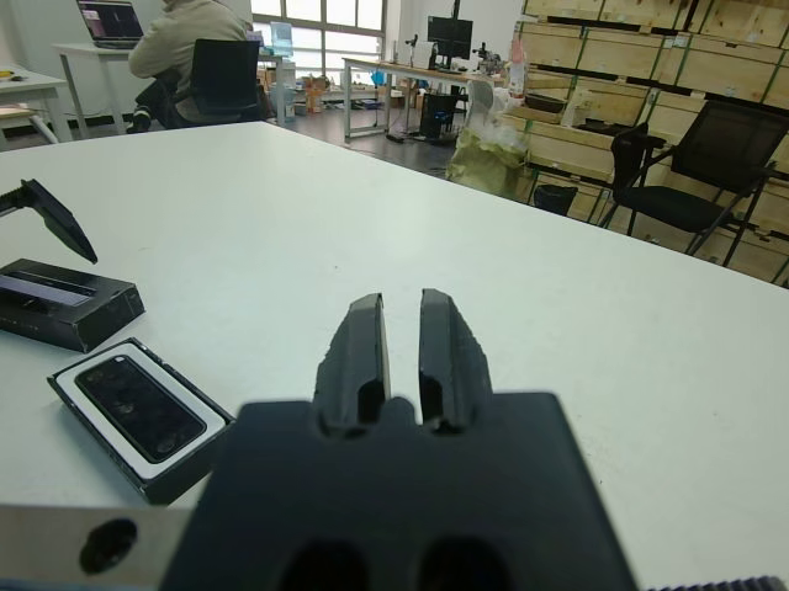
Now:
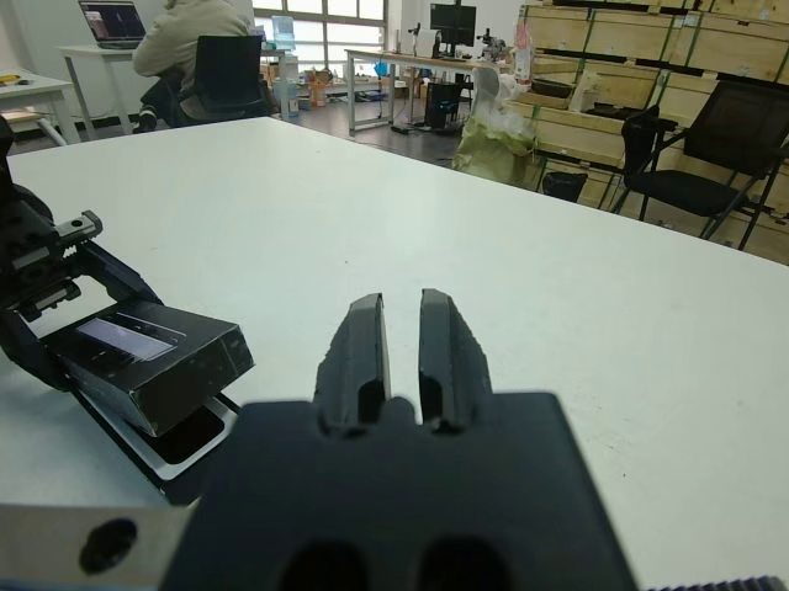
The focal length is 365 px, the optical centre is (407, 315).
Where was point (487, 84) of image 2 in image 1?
[482, 97]
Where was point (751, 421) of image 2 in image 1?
[729, 432]
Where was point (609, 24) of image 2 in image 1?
[601, 42]
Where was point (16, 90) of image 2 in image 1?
[10, 86]
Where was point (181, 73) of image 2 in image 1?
[178, 75]
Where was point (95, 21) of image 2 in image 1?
[92, 20]
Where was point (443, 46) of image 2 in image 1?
[439, 58]
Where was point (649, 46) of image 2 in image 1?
[639, 65]
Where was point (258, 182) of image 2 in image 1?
[251, 186]
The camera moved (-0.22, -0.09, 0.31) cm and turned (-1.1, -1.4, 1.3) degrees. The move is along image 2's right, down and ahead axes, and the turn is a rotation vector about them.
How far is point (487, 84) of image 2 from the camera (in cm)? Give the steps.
Same point in image 1: (482, 97)
Lens distortion: small
Corrected for the turn = (482, 97) rotated by (1.1, 1.4, -1.3) degrees = (487, 84)
Disparity in x = 487 - 487 = 0 px, too small to triangulate
Estimated depth: about 221.9 cm
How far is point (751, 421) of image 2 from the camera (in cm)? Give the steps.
Same point in image 1: (729, 432)
Lens distortion: small
Corrected for the turn = (729, 432) rotated by (1.1, 1.4, -1.3) degrees = (746, 419)
Disparity in x = 746 - 751 = -5 px, too small to triangulate
Estimated depth: about 24.8 cm
